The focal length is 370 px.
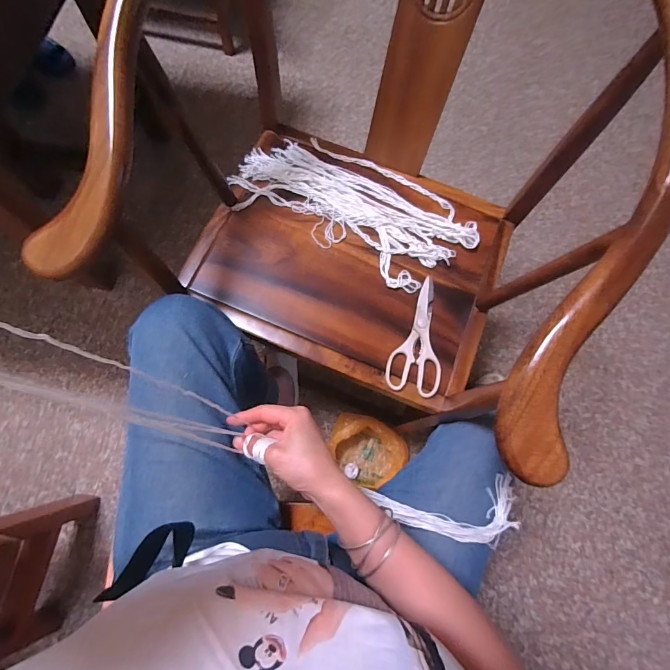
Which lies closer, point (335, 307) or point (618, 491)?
point (335, 307)

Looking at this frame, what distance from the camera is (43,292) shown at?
1.121m

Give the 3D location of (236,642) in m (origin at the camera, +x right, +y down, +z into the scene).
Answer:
(-0.051, 0.158, 0.193)

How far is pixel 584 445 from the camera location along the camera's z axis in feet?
3.311

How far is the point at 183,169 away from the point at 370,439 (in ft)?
3.328

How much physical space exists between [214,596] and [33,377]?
3.774ft

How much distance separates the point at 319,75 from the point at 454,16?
103.8 centimetres

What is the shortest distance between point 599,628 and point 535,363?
3.090 ft

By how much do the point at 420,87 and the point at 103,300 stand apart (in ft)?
3.342

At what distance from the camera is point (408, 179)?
2.370ft

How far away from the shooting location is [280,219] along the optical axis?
68.8cm

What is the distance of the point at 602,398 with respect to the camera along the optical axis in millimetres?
1065

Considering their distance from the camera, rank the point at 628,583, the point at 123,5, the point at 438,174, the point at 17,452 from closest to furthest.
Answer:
1. the point at 123,5
2. the point at 628,583
3. the point at 17,452
4. the point at 438,174

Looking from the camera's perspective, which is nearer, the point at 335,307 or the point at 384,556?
the point at 384,556

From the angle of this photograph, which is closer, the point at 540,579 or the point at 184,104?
the point at 540,579

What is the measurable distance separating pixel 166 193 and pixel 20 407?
744 millimetres

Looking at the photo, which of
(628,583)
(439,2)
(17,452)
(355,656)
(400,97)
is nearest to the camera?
(355,656)

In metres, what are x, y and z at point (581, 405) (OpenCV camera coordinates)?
(0.690, 0.197, 1.050)

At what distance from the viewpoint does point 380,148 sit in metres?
0.702

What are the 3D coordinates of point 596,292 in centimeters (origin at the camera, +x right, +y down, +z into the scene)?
(25.9, -4.2, 37.1)

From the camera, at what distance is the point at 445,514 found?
1.577 ft

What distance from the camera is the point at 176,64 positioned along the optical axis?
1.379m

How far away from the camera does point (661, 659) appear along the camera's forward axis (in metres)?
0.859
